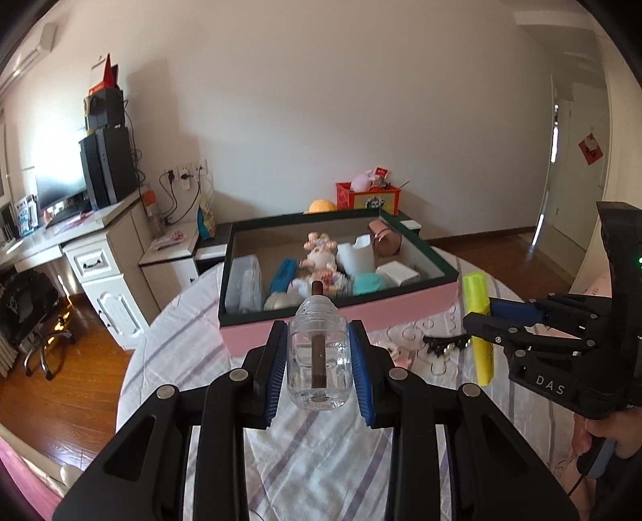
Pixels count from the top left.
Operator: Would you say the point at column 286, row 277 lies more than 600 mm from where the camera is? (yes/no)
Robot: no
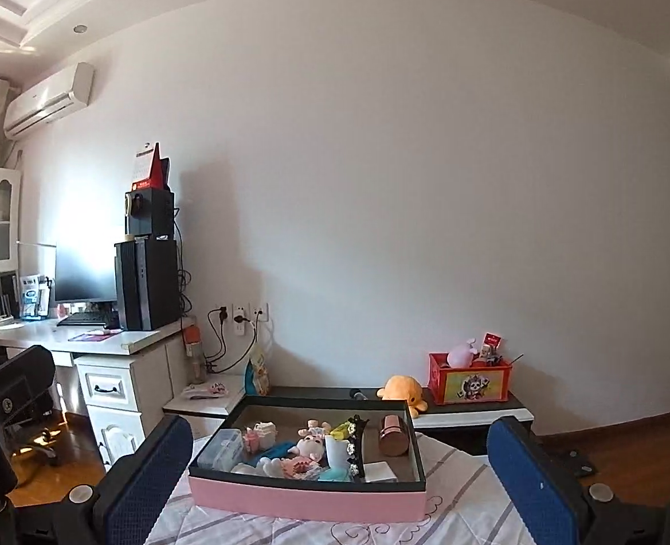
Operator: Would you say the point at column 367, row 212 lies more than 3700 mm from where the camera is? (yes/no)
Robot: no
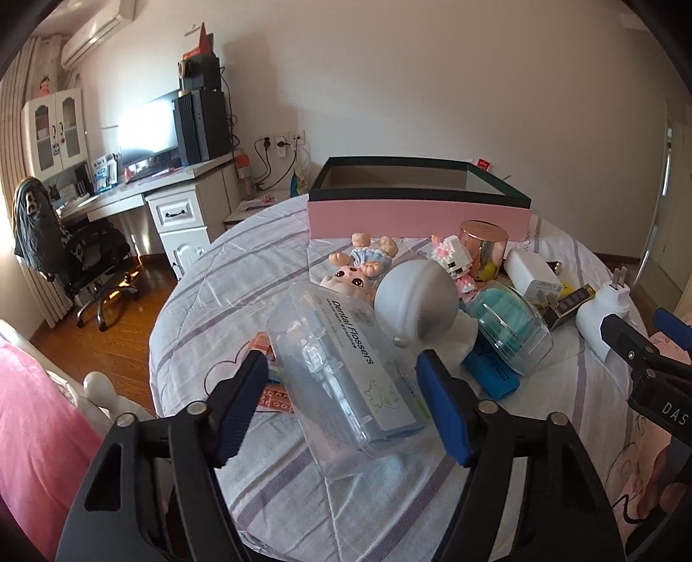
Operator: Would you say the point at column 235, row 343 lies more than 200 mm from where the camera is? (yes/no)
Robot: no
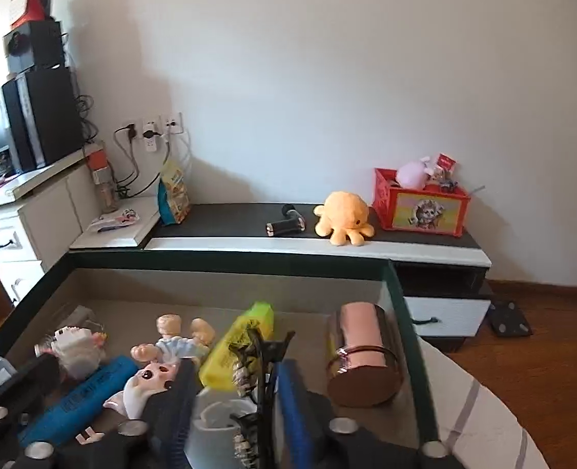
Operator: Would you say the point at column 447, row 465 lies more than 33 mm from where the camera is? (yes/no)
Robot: yes
